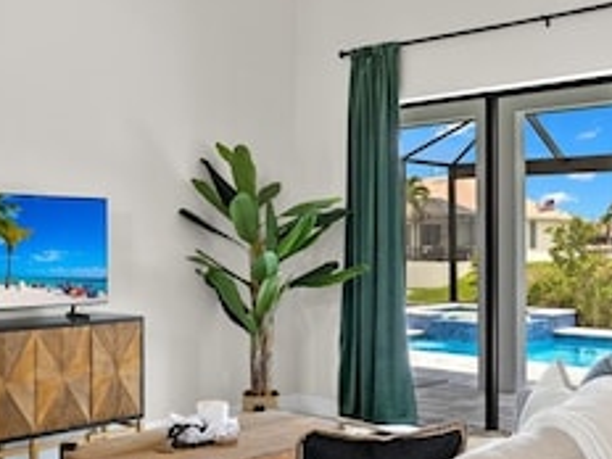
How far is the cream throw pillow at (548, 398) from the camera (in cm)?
297.7
